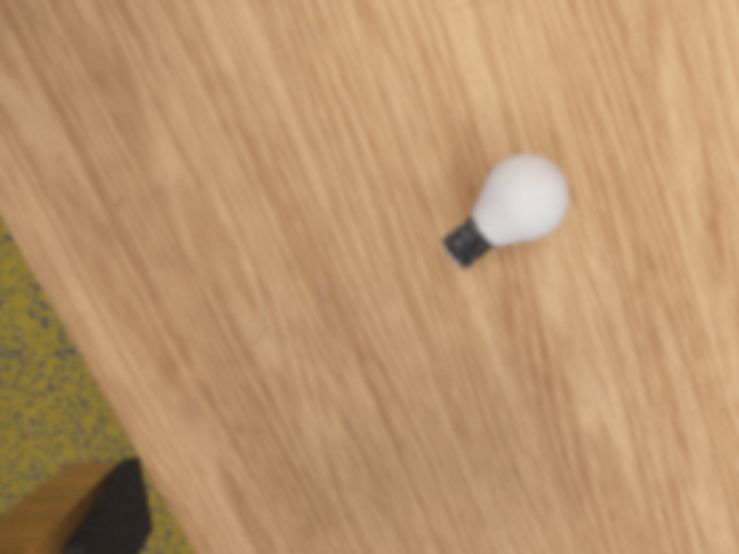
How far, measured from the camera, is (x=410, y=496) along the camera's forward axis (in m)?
0.354

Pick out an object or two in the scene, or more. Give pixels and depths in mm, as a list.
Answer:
- bulb (510,208): 282 mm

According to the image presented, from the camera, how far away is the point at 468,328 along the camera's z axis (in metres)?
0.327

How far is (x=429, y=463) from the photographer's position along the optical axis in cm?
34.8

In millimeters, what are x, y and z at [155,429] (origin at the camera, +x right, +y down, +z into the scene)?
(-81, 59, 354)

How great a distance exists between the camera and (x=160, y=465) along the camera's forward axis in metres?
0.359

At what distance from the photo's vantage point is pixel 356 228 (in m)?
0.318

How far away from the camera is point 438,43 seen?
294mm

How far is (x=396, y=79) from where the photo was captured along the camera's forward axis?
29.9 cm

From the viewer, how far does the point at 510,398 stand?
1.098ft
